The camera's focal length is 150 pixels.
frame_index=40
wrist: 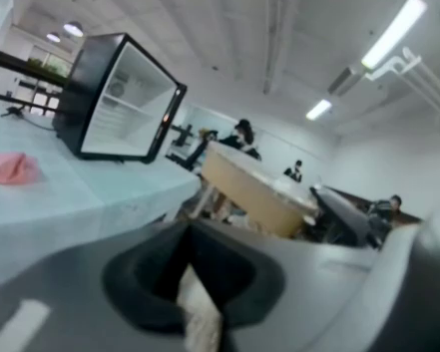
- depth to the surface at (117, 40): 0.28m
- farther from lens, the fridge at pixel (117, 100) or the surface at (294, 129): The surface at (294, 129)
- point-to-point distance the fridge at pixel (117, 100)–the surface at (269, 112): 4.71m
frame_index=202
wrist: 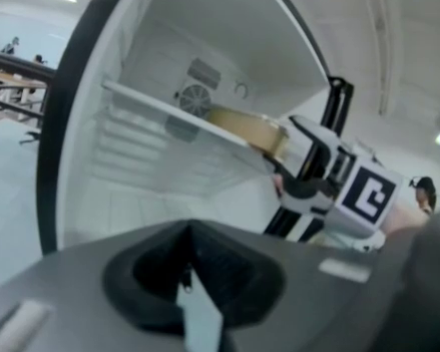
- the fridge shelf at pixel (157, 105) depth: 0.13m
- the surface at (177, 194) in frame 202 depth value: 0.41m
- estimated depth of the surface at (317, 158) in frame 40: 4.39m
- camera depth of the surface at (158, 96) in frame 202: 0.26m
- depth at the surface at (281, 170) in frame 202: 0.21m
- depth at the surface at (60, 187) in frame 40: 0.25m
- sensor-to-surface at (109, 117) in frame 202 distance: 0.22m
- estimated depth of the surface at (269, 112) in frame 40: 4.40m
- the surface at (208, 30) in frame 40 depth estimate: 2.37m
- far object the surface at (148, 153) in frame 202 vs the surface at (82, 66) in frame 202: The surface at (148, 153) in frame 202
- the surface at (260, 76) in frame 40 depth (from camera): 3.77m
